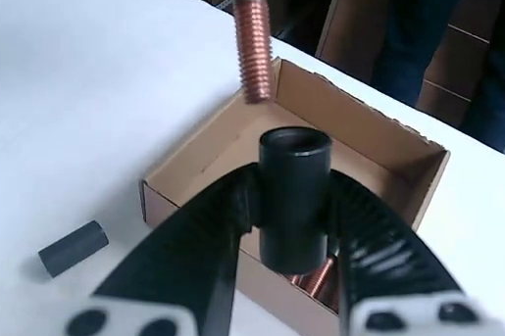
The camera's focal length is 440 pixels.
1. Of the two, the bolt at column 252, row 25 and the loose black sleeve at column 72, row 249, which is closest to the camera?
the bolt
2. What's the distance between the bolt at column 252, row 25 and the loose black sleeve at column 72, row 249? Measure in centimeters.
21.5 centimeters
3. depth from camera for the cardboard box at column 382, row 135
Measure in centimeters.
35.2 centimeters
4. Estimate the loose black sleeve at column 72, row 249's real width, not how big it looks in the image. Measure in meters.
0.018 meters
